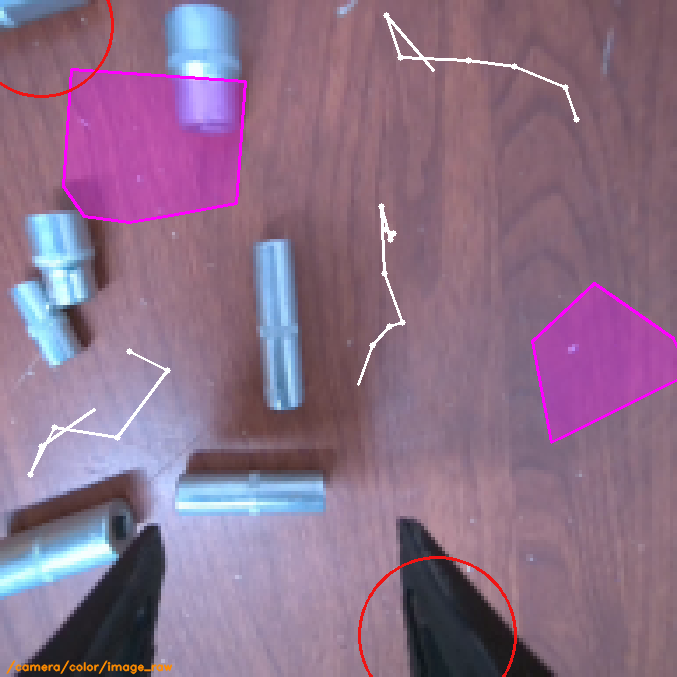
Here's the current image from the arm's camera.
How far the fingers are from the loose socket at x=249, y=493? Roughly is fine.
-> 1in
